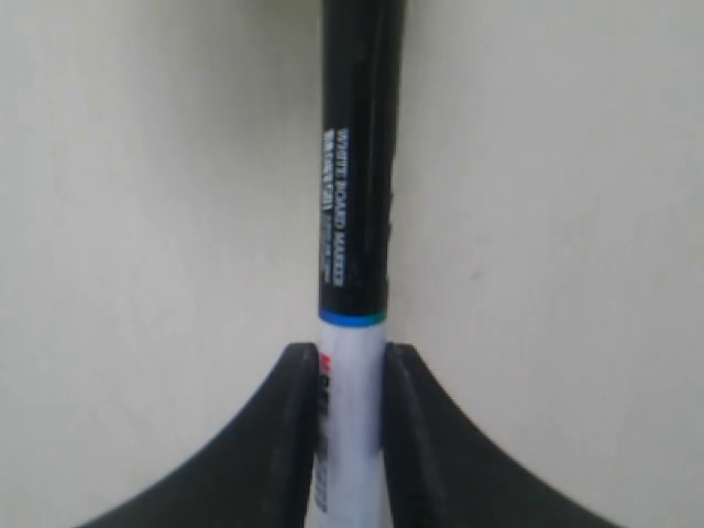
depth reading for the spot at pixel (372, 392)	106 mm.
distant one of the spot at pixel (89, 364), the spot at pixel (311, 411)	The spot at pixel (89, 364).
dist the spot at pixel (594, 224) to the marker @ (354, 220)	60 mm.
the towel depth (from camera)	Towel not visible.
